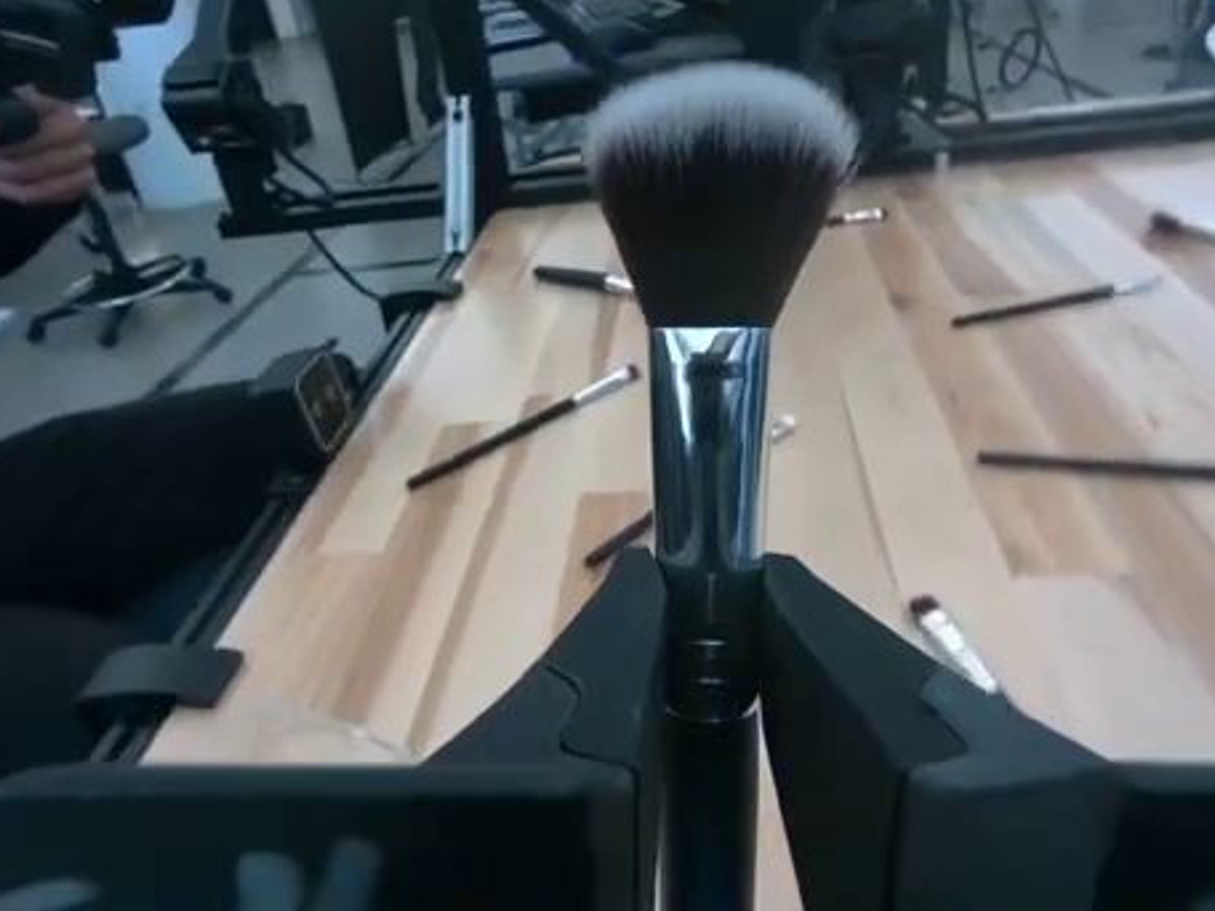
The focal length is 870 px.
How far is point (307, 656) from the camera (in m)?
0.345
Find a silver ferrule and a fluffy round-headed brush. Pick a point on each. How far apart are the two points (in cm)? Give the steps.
Silver ferrule: at (702, 486), depth ≈ 9.4 cm
Fluffy round-headed brush: at (720, 150), depth ≈ 8.5 cm
Difference in the image plane ≈ 3.3 cm
Depth difference = 9.4 − 8.5 = 0.9 cm
Straight-line distance = √(difference in the image plane² + depth difference²) = √(3.3² + 0.9²) = 3.4 cm
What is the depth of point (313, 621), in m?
0.362
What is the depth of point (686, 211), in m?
0.088
